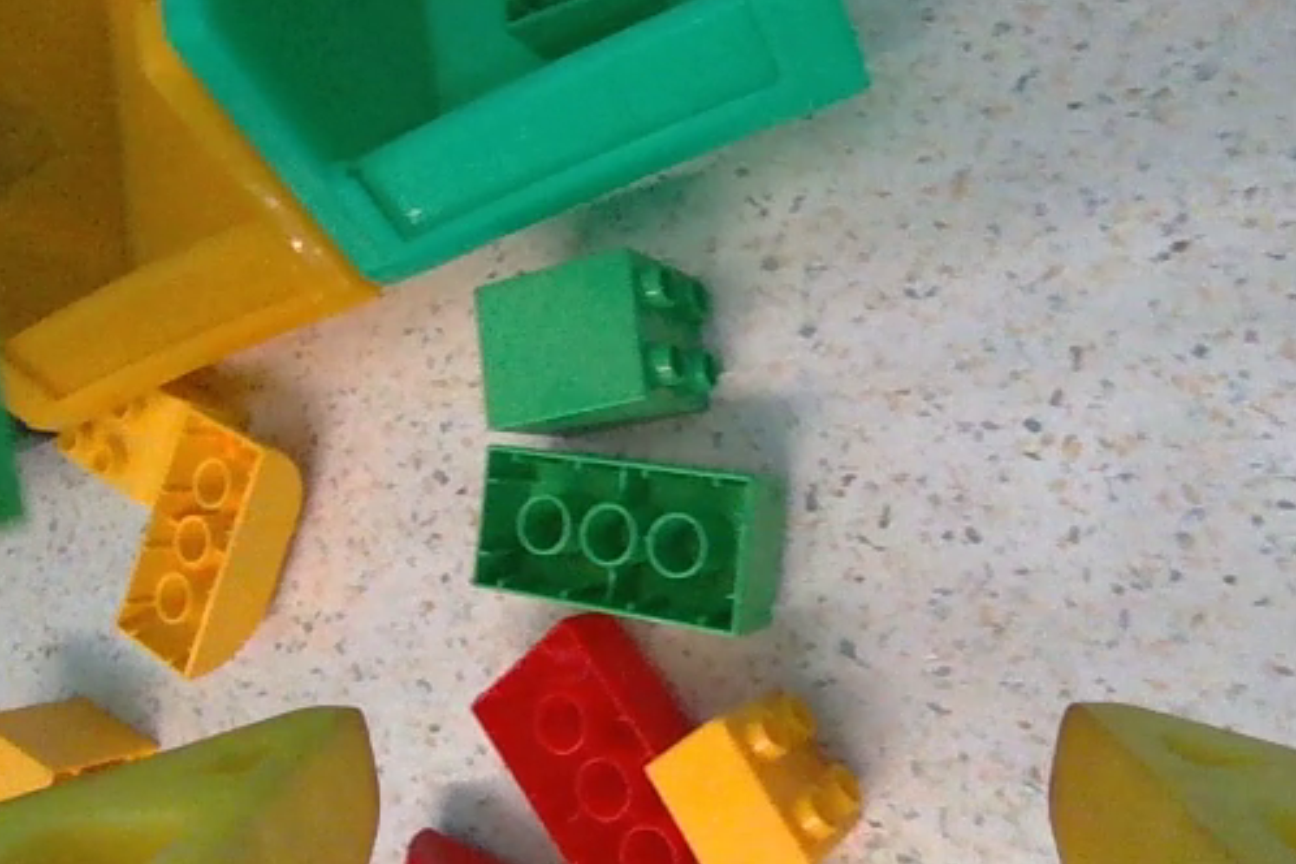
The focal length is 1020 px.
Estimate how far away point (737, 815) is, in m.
0.18
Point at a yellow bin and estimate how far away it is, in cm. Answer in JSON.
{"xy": [48, 162], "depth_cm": 29.4}
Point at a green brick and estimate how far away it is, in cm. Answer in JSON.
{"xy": [677, 545], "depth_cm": 21.2}
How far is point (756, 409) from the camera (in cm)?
22.5
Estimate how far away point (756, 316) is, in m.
0.23
